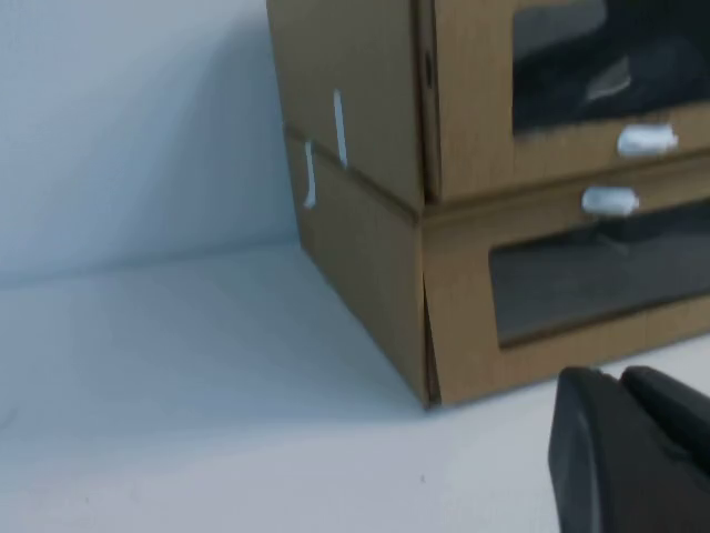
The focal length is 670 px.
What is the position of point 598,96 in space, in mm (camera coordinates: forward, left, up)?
(389, -144, 103)

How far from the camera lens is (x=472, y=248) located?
0.41 metres

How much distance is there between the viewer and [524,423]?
438 mm

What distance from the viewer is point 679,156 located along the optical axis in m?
0.43

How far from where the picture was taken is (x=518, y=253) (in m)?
0.43

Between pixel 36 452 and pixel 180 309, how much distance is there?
20.9cm

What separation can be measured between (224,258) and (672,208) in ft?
1.53

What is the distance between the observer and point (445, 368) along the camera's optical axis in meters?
0.44

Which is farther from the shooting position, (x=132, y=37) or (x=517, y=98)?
(x=132, y=37)

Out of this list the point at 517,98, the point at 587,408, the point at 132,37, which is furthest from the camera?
the point at 132,37

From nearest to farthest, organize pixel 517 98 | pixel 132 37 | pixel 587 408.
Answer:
pixel 587 408
pixel 517 98
pixel 132 37

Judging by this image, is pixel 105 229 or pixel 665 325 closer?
pixel 665 325

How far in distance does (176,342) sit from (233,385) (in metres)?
0.10

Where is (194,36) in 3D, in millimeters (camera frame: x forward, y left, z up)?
(674, 152, 238)

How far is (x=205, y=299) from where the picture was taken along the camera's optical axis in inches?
25.95

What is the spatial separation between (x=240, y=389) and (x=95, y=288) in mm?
283

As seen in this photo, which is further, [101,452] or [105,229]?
[105,229]

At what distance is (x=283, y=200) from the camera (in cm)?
76.2

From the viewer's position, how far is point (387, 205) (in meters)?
0.42

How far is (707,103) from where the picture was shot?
415 millimetres

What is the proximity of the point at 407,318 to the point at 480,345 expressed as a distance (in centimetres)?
5.1

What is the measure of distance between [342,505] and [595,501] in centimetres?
32.5

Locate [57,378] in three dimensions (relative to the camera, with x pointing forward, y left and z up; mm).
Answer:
(550, 236, -83)
